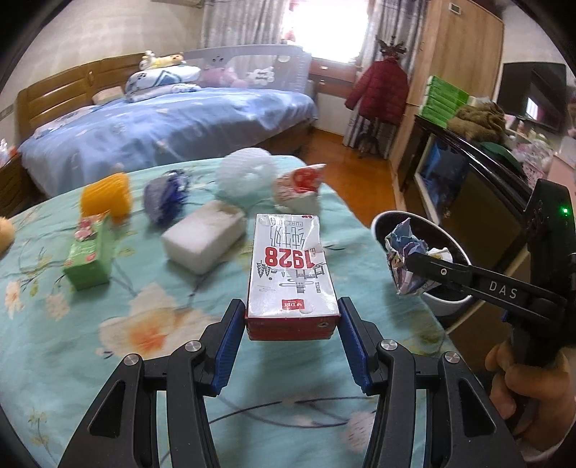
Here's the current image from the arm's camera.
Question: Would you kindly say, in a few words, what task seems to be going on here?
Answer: Picking up items from the table

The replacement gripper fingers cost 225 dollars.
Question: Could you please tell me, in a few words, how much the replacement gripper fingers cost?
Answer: 225 dollars

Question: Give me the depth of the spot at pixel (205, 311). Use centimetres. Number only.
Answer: 16.1

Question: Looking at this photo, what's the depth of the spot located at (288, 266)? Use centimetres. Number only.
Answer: 12.6

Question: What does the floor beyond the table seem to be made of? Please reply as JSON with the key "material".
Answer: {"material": "wood"}

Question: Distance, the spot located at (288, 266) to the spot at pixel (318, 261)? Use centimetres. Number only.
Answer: 1.9

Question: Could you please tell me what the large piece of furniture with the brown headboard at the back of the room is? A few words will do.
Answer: A bed

